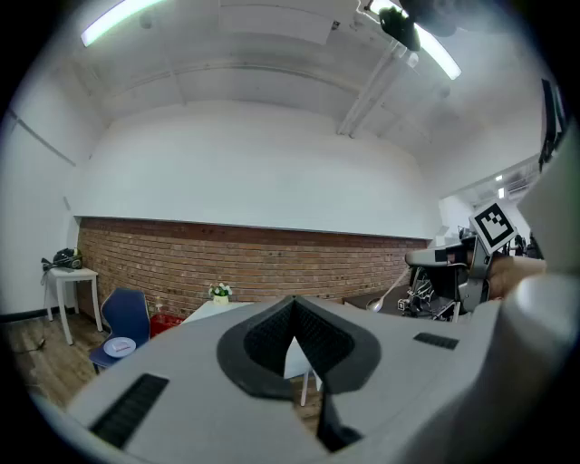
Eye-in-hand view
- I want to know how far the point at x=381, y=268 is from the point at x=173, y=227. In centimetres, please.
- Best guess: 230.6 centimetres.
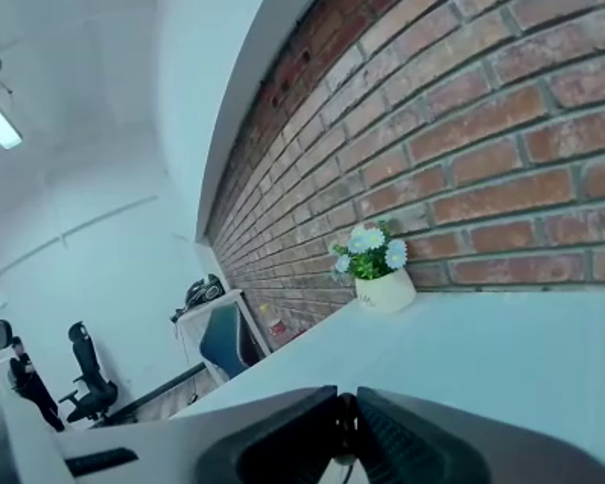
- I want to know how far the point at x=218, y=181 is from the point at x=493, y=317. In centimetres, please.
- Best guess: 135.5 centimetres.
